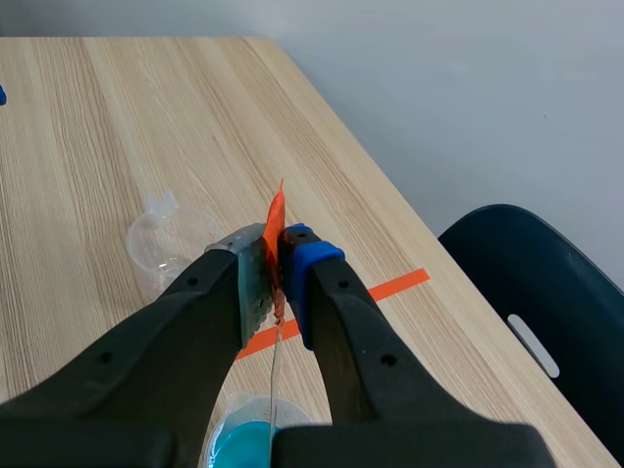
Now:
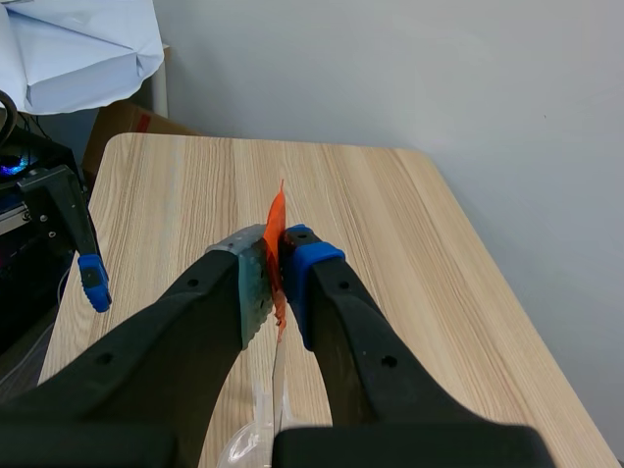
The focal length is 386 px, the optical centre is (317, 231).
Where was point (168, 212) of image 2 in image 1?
[33, 105]
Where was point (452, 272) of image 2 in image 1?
[303, 125]
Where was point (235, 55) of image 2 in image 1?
out of view
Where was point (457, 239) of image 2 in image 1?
[305, 102]
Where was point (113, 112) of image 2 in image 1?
out of view
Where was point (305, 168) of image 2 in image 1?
[162, 58]
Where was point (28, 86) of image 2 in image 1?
out of view
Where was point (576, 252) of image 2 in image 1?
[406, 109]
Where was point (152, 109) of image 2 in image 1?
out of view
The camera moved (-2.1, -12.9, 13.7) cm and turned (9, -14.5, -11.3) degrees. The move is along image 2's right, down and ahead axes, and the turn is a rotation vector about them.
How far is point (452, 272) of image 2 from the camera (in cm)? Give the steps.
Match in image 1: (303, 125)
Lens distortion: small
With the camera's turn undone = (303, 125) rotated by (-9, 14.5, 11.3) degrees = (416, 195)
Disparity in y = 195 - 272 = -77 px
Pixels from centre = 195 - 231 = -36 px
Depth = (focal length × move down - pixels from centre × move ahead) / disparity = (386 × (-12.9) - (-36) × 13.7) / (-77) = (-4979.4 - (-493.2)) / (-77) = -4486.2 / (-77) = 58.3 cm
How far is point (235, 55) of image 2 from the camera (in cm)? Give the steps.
Match in image 1: out of view, so can't triangulate
Depth ≈ 82.9 cm
